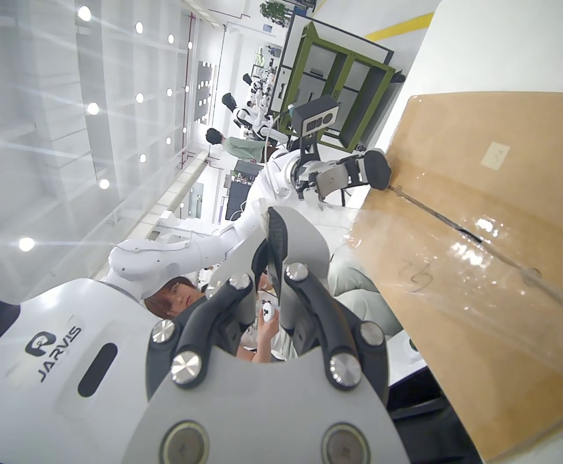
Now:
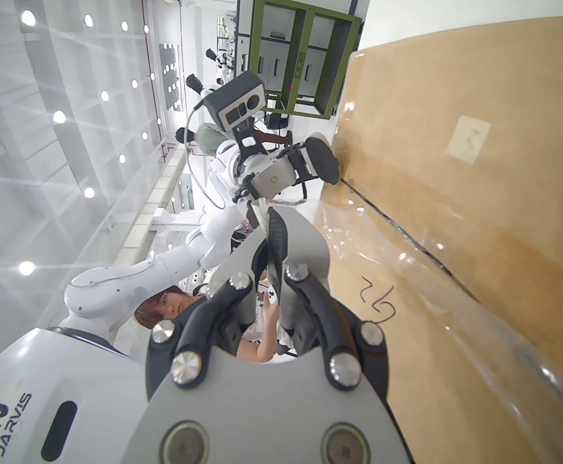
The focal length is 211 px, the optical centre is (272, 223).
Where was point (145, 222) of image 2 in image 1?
[150, 222]
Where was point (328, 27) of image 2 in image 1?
[363, 73]
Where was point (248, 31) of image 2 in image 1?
[291, 65]
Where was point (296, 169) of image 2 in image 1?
[350, 176]
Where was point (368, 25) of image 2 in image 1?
[410, 76]
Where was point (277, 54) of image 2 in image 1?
[313, 89]
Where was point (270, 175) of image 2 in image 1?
[329, 176]
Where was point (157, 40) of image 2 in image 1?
[197, 57]
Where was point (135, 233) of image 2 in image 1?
[139, 231]
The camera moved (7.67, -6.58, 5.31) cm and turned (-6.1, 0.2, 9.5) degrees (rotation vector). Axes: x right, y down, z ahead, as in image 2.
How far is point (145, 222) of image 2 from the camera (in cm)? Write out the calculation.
Match in image 1: (150, 222)
Lens distortion: small
Corrected for the turn = (150, 222) rotated by (6.1, -0.2, -9.5) degrees = (149, 220)
Parallax in x = 149 − 145 = 4 px, too small to triangulate
Depth by eye ≈ 538.7 cm
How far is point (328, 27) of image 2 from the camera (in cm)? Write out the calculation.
Match in image 1: (363, 73)
Lens distortion: too large to triangulate
Depth by eye ≈ 134.4 cm
